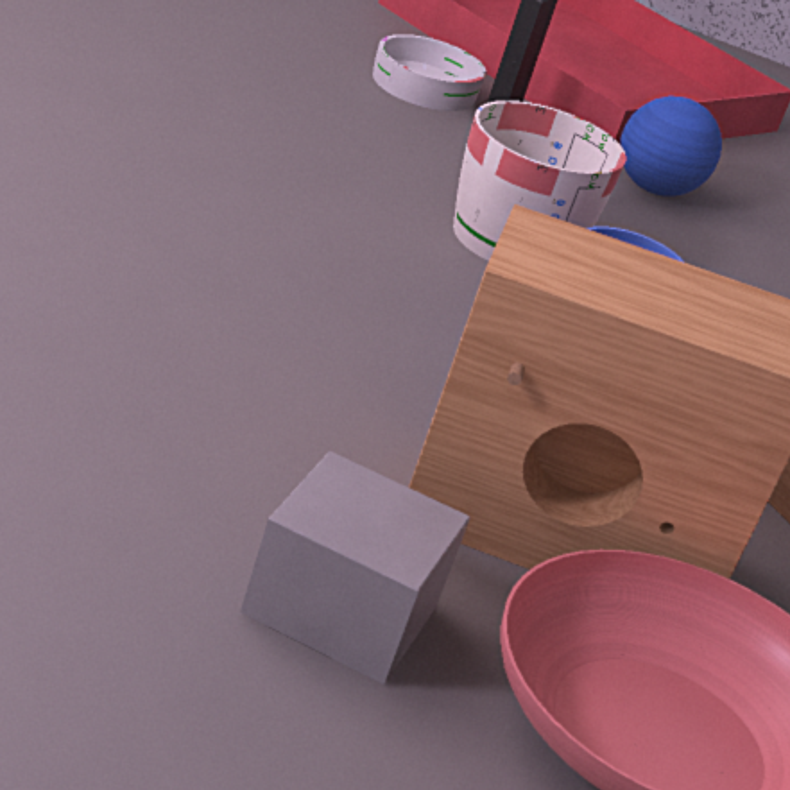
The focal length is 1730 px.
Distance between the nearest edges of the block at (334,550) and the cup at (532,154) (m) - 0.279m
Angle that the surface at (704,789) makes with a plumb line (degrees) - 90 deg
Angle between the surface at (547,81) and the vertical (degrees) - 0 deg
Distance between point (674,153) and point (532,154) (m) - 0.101m
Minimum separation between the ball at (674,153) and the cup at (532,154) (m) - 0.082m
